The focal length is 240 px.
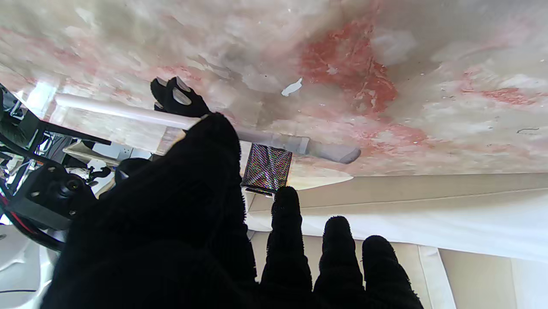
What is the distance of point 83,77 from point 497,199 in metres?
0.661

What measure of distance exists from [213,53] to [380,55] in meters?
0.149

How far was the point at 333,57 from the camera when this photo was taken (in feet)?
0.656

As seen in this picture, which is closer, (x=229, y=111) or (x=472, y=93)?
(x=472, y=93)

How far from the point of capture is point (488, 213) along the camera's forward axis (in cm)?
36.0

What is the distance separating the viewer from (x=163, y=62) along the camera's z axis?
0.261 meters

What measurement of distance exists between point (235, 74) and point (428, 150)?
0.991 feet

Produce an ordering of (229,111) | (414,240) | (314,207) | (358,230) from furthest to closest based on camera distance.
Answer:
(314,207) > (358,230) > (414,240) > (229,111)

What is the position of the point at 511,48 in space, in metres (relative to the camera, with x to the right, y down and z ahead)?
(0.162, -0.072, 0.156)

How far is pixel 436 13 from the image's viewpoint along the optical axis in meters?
0.143

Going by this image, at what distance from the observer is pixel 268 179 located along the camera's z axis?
1.381 ft

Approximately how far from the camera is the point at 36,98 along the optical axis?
511mm

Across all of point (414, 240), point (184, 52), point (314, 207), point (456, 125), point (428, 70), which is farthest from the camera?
point (314, 207)

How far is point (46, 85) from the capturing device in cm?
42.1

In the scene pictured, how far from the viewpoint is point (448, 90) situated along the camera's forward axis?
0.213 metres

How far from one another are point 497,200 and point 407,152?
15.8 centimetres

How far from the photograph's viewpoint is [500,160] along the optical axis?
33.3cm

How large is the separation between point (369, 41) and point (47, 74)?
0.473m

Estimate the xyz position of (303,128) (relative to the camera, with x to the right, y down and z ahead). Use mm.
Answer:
(46, -39, 363)

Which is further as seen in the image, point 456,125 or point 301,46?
point 456,125

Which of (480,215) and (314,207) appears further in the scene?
(314,207)

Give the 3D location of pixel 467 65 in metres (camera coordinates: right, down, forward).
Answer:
(0.150, -0.069, 0.179)

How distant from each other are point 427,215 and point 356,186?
14.9 cm
